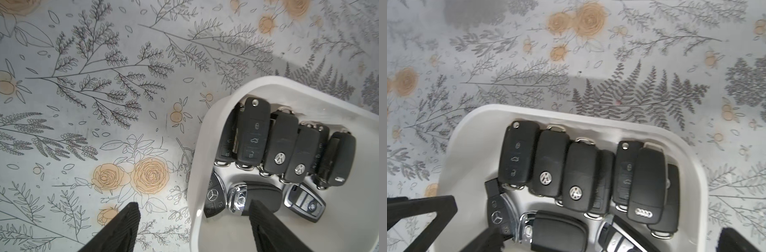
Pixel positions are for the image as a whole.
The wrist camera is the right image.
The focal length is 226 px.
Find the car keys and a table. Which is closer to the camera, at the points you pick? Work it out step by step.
Car keys: pixel (559, 238), depth ~ 24.3 cm
Table: pixel (476, 6), depth ~ 32.4 cm
Depths: 24.3 < 32.4
Answer: car keys
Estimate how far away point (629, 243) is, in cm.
22.7
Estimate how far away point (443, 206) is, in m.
0.189
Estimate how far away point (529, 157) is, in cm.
24.4
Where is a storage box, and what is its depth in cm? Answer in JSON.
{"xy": [696, 189], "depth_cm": 18.7}
